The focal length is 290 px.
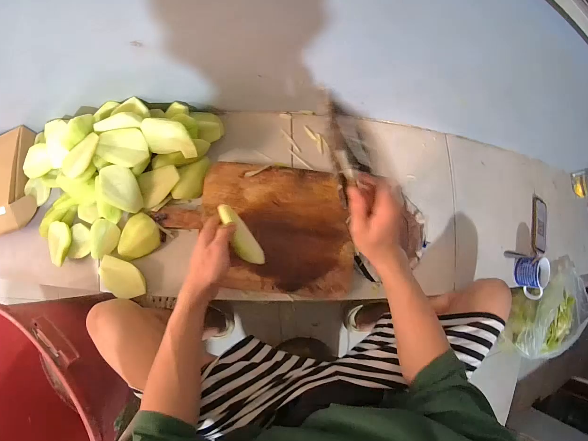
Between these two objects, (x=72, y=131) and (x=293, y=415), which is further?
(x=72, y=131)

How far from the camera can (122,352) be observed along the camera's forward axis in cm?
32.9

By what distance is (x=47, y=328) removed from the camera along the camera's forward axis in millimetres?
311

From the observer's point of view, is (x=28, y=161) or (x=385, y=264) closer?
(x=385, y=264)

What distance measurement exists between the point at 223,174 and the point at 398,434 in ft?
1.651

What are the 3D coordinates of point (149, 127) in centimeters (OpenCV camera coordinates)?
(-24.4, -16.6, 43.5)

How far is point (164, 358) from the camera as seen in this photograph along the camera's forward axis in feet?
1.024

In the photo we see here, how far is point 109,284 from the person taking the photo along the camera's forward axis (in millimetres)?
467

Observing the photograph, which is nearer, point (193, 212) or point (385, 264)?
point (385, 264)

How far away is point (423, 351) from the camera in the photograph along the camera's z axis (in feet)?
1.206

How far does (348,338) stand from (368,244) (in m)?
0.609

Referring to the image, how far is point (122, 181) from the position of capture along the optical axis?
0.445 metres

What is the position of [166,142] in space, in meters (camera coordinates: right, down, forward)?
(-0.213, -0.137, 0.444)

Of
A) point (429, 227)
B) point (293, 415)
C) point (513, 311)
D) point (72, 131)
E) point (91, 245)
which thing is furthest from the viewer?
point (513, 311)

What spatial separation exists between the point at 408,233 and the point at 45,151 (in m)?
0.801

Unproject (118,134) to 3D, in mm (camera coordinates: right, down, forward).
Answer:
(-305, -161, 429)

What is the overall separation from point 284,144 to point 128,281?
0.412m

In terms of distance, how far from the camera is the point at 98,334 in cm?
33.3

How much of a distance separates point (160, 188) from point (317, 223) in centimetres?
30.1

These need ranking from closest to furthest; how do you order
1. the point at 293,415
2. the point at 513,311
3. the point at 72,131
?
the point at 293,415 < the point at 72,131 < the point at 513,311

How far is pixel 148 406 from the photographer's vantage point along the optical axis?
284 mm

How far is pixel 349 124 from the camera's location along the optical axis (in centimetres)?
29.3

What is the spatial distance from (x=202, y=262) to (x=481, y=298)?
0.539m
